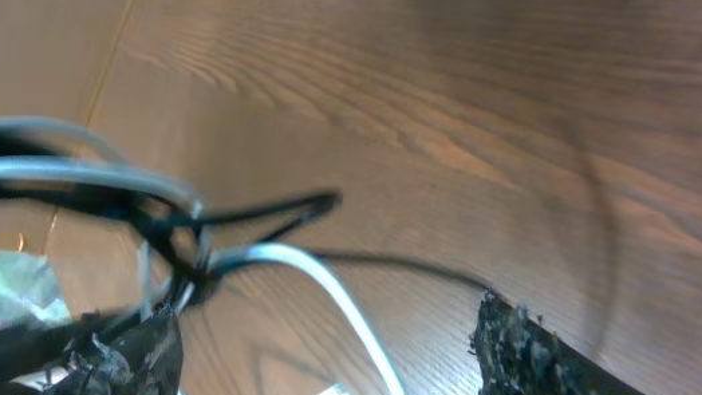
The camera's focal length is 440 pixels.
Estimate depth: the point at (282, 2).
Around 47.9cm
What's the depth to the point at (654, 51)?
Around 24.3cm
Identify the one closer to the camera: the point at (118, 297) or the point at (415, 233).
The point at (415, 233)
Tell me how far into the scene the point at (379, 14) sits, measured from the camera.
Around 37.8cm
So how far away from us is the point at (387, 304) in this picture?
Around 31.3cm
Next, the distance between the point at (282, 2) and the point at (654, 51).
Around 36.4cm
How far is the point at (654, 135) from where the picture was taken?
Around 23.5cm
